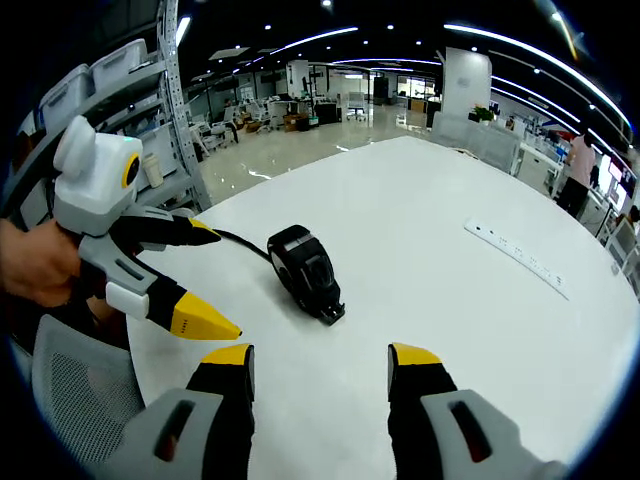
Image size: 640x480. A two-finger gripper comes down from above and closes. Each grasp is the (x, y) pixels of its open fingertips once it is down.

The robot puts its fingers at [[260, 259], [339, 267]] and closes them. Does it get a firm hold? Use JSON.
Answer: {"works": true}

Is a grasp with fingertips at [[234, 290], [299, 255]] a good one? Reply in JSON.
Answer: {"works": false, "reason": "finger_hits_object"}

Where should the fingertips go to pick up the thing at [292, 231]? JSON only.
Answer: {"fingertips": [[268, 274], [332, 252]]}

